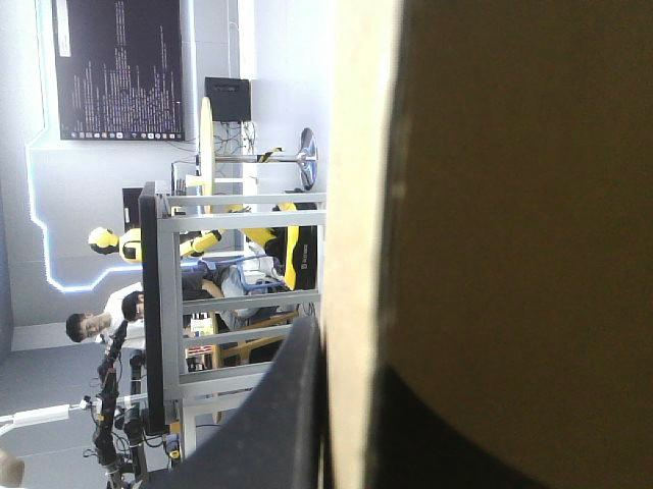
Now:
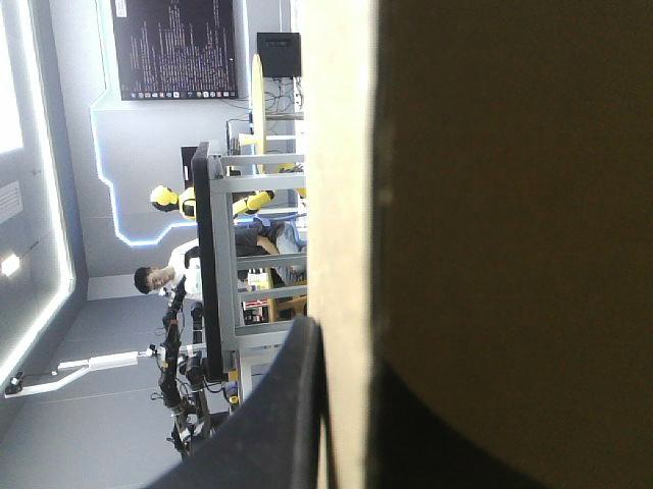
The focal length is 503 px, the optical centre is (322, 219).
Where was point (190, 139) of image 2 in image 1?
[133, 180]
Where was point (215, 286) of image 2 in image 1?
[159, 331]
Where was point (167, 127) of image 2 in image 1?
[109, 168]
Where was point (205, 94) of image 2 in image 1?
[150, 135]
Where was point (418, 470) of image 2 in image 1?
on the gripper
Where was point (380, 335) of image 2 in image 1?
moved
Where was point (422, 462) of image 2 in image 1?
on the gripper
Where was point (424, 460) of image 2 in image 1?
on the gripper
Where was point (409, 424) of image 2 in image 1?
on the gripper
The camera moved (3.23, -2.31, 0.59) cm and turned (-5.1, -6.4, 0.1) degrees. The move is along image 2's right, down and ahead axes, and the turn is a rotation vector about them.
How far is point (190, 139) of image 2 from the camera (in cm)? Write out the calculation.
In image 1: (133, 180)
Lens distortion: small
Without the rotation = (133, 180) rotated by (5.1, 6.4, -0.1) degrees = (193, 137)
Shift in x = 193 − 190 = 3 px, too small to triangulate
Depth by eye ≈ 504.6 cm
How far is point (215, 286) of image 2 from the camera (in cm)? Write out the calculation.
In image 1: (159, 331)
Lens distortion: small
Without the rotation = (159, 331) rotated by (5.1, 6.4, -0.1) degrees = (221, 282)
Shift in x = 221 − 215 = 6 px, too small to triangulate
Depth by eye ≈ 266.3 cm
